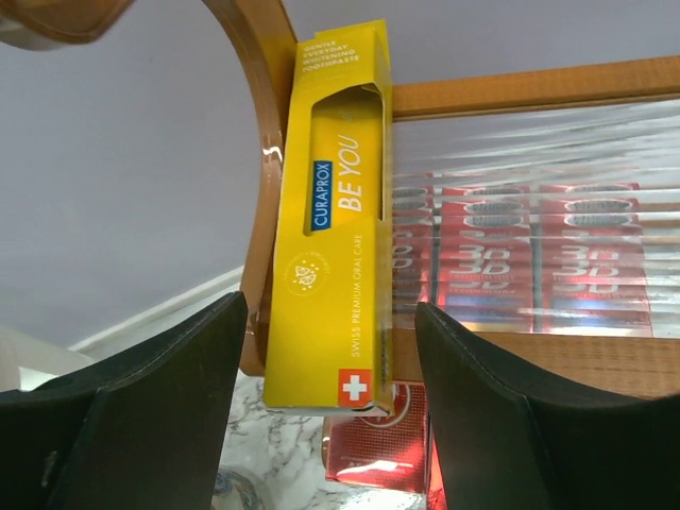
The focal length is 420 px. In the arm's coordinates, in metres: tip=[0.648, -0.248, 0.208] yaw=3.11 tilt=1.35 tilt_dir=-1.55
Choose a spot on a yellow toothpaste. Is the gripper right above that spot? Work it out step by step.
Yellow toothpaste: at (329, 345)
Where the gripper would land: (325, 312)
Gap right in the image ≈ 0.003 m
Gap up in the image ≈ -0.014 m
Image right, in the arm's axes = (cos(yaw), sin(yaw)) = (cos(3.11), sin(3.11)) = (-1.000, 0.032)
Image up, in the arm's axes = (-sin(yaw), cos(yaw)) = (-0.032, -1.000)
Move = gap right · image right + gap up · image up = 0.003 · (-1.000, 0.032) + (-0.014) · (-0.032, -1.000) = (-0.003, 0.014) m
New position = tip + move = (0.648, -0.248) + (-0.003, 0.014) = (0.645, -0.234) m
Distance to move = √((-0.003)² + 0.014²) = 0.014 m
Lined up (within 0.02 m)? 0.014 < 0.02, so yes
